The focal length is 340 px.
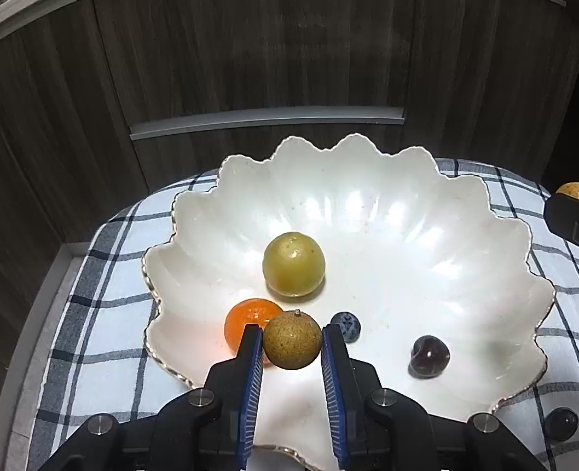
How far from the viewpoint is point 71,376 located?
0.691 ft

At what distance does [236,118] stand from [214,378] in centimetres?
62.8

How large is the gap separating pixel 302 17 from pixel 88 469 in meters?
0.628

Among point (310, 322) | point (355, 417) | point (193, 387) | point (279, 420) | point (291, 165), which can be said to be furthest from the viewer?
point (291, 165)

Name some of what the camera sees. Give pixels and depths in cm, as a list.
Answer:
- scalloped bowl [504, 227]: 23.4 cm
- cloth [104, 359]: 22.6 cm

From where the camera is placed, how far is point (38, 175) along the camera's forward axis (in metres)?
0.711

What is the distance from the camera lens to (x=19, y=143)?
635 millimetres

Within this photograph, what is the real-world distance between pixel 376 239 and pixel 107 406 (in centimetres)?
26.7

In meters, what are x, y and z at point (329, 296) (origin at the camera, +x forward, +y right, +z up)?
(0.259, 0.031, -0.047)

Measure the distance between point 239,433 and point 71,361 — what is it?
0.235 meters

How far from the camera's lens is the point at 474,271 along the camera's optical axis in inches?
9.77

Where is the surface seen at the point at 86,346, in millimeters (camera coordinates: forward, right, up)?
(231, -169, -90)

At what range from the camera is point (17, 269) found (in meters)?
0.682

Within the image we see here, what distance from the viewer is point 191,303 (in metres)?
0.225

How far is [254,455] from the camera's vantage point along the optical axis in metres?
0.180

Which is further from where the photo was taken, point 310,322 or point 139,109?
point 139,109

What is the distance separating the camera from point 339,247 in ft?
0.969

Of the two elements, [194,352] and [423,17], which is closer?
[194,352]
